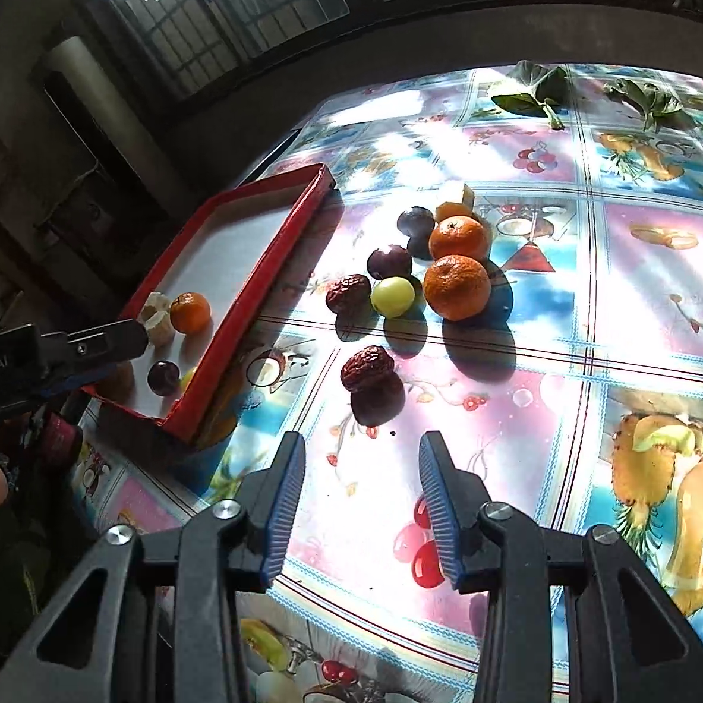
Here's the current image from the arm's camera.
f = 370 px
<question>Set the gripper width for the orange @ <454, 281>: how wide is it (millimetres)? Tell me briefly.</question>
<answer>Close to 36 mm.</answer>
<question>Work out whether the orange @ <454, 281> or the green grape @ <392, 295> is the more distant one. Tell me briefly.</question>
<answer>Looks like the green grape.</answer>
